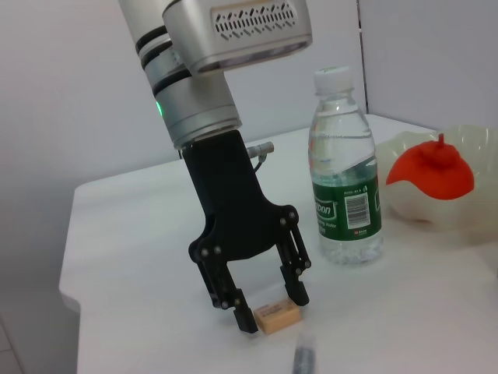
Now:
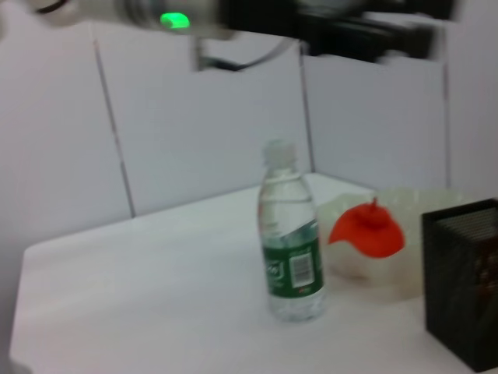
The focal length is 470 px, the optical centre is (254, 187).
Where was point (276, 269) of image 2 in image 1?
[328, 210]
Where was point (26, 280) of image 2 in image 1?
[75, 218]
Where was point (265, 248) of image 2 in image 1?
[317, 187]
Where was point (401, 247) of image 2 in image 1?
[470, 189]
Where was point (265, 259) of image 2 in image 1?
[317, 198]
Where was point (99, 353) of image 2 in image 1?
[145, 290]
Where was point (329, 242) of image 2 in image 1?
[388, 182]
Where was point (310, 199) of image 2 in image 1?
[369, 134]
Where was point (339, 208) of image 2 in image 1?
[399, 148]
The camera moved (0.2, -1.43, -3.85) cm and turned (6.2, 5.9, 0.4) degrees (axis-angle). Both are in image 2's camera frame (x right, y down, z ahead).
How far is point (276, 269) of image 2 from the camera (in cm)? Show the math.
In image 1: (328, 210)
Lens distortion: small
Corrected for the turn = (328, 210) rotated by (-6.2, -5.9, -0.4) degrees = (280, 261)
Shift in y = 261 − 269 = -8 px, too small to triangulate
Depth ≈ 45.9 cm
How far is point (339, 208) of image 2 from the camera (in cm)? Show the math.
In image 1: (399, 148)
Lens distortion: small
Corrected for the turn = (399, 148) rotated by (-6.2, -5.9, -0.4) degrees = (347, 199)
Shift in y = 199 − 208 = -9 px, too small to triangulate
Depth ≈ 65.7 cm
